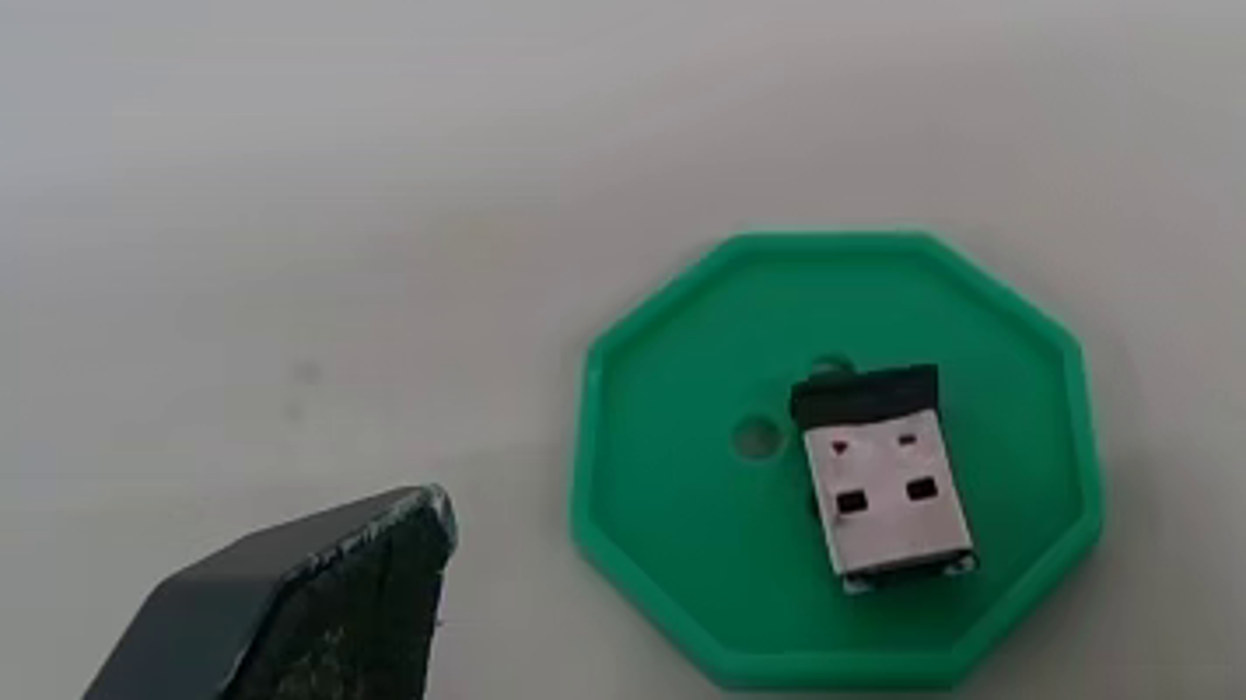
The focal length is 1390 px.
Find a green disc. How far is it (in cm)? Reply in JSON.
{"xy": [698, 544], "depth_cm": 12.1}
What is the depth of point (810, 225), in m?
0.143
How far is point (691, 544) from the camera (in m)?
0.121
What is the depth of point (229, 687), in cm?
6.7
